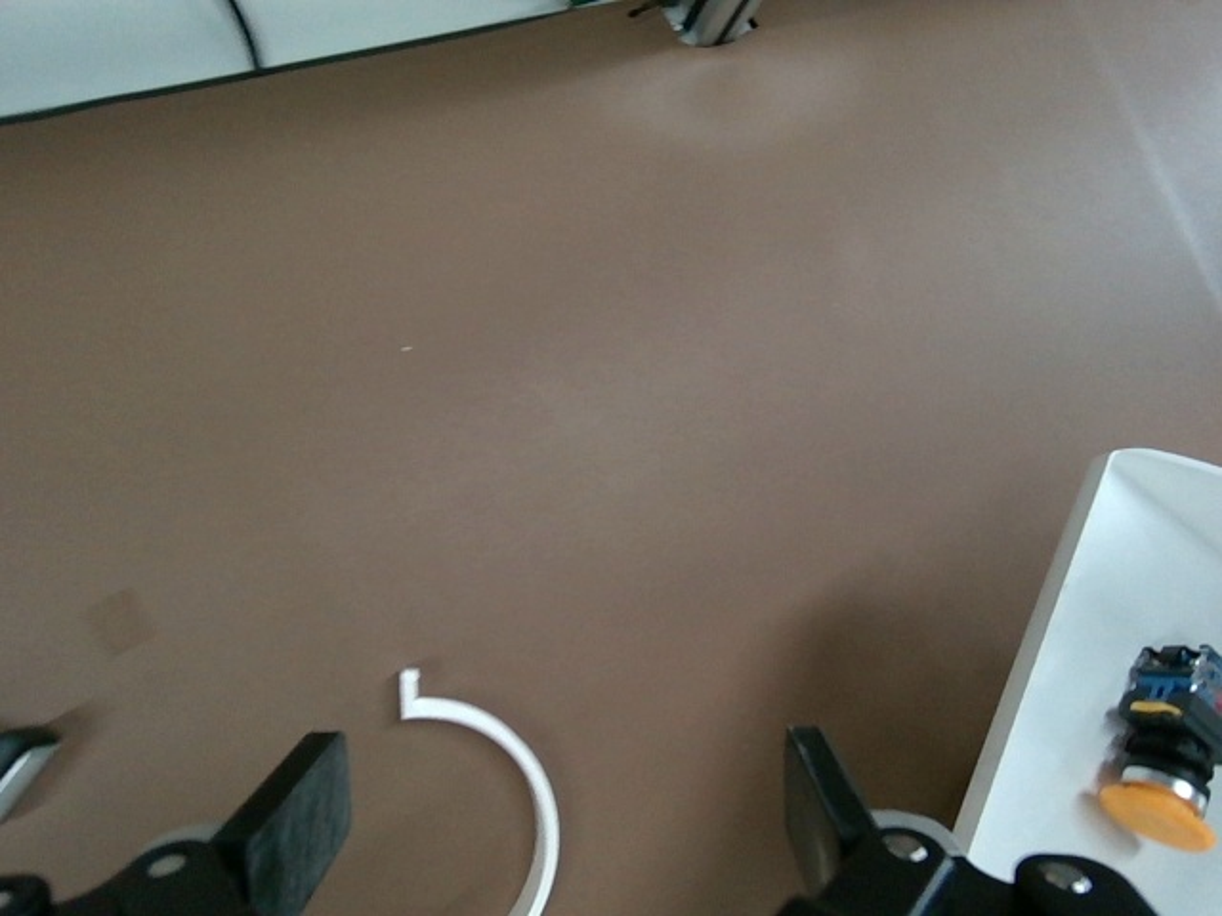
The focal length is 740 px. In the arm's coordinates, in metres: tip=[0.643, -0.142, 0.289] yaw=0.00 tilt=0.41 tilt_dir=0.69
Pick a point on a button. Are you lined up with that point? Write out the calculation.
Button: at (1165, 747)
Going straight down, the gripper lands at: (446, 654)
Offset right in the image ≈ 0.331 m
Offset up in the image ≈ -0.048 m
Image right, in the arm's axes = (cos(yaw), sin(yaw)) = (cos(0.00), sin(0.00)) = (1.000, 0.000)
Image up, in the arm's axes = (-sin(yaw), cos(yaw)) = (0.000, 1.000)
Move = offset right × image right + offset up × image up = 0.331 × (1.000, 0.000) + (-0.048) × (0.000, 1.000) = (0.331, -0.048) m
Target = tip + move = (0.643, -0.142) + (0.331, -0.048) = (0.974, -0.190) m
Distance to move = √(0.331² + (-0.048)²) = 0.334 m
Lined up (within 0.02 m)? 0.334 ≥ 0.02, so no
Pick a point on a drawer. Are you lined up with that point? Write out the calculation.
Drawer: at (1089, 689)
Going straight down, the gripper lands at: (446, 654)
Offset right in the image ≈ 0.307 m
Offset up in the image ≈ -0.021 m
Image right, in the arm's axes = (cos(yaw), sin(yaw)) = (cos(0.00), sin(0.00)) = (1.000, 0.000)
Image up, in the arm's axes = (-sin(yaw), cos(yaw)) = (0.000, 1.000)
Move = offset right × image right + offset up × image up = 0.307 × (1.000, 0.000) + (-0.021) × (0.000, 1.000) = (0.307, -0.021) m
Target = tip + move = (0.643, -0.142) + (0.307, -0.021) = (0.950, -0.163) m
Distance to move = √(0.307² + (-0.021)²) = 0.308 m
Lined up (within 0.02 m)? 0.308 ≥ 0.02, so no
